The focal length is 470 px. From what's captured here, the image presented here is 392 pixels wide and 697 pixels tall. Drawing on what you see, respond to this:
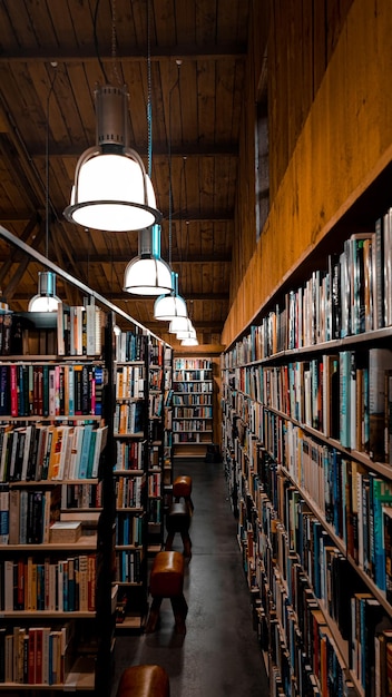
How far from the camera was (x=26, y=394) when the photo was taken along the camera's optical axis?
8.64ft

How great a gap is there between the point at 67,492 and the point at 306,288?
7.76 feet

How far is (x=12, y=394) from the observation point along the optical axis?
262 cm

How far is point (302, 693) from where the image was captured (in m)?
2.05

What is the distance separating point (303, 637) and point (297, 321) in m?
1.42

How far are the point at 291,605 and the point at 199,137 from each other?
6.05 metres

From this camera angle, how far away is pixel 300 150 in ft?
7.36

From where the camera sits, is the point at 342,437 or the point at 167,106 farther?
the point at 167,106

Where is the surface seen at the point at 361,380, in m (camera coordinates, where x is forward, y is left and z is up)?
(1.35, -0.48, -0.09)

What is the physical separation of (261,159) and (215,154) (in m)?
2.40

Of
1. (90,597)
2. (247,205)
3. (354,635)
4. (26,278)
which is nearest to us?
(354,635)

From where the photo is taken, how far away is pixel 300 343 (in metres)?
2.23

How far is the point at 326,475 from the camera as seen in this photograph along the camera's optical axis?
1.72m

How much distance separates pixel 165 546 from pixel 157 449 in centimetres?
111

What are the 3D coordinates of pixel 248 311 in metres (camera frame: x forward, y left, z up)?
(4.90, -0.55, 0.39)

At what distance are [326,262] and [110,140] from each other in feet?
3.28

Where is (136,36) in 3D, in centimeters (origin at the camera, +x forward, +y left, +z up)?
(487, 62, 324)

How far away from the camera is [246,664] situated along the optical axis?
3355mm

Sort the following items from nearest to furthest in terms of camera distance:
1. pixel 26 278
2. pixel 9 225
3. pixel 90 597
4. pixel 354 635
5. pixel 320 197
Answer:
pixel 354 635
pixel 320 197
pixel 90 597
pixel 9 225
pixel 26 278

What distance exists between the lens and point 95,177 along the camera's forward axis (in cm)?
176

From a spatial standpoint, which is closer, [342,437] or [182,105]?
[342,437]

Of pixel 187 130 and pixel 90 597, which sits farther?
pixel 187 130

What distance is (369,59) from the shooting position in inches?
52.0
